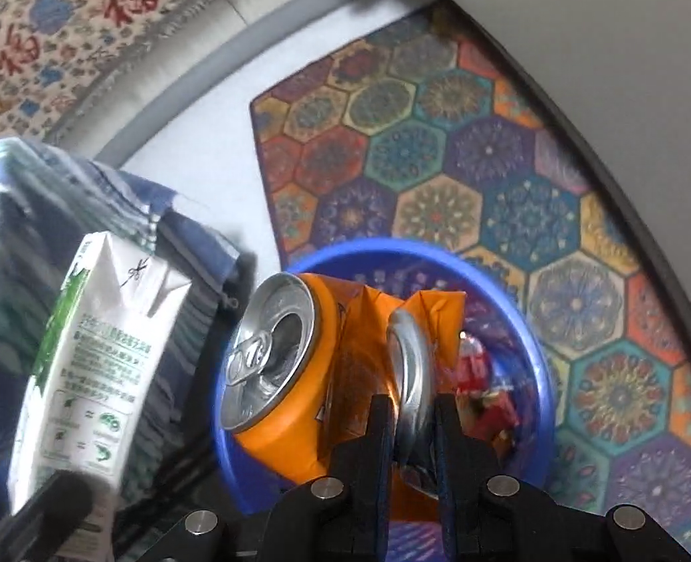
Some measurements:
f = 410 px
- Less than 6.8 cm from the camera: is that where the crushed orange can at 293,395 is?
- Nope.
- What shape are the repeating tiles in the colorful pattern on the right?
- Hexagons
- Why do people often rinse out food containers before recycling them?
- Rinsing removes leftover food that could smell, attract insects or spoil other recyclables.
- The spot at pixel 319,444: less than 8 cm from camera?
- Nope.
- what is distance between the spot at pixel 453,212 and the crushed orange can at 293,395
In cm, please. Roughly is fine. Reply in plain English.
- 49 cm
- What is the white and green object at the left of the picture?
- A drink carton
- What's the depth of the spot at pixel 553,196 in this frame (cm)? Roughly is fine. Reply in plain English.
- About 49 cm.
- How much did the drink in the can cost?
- The photo can't tell
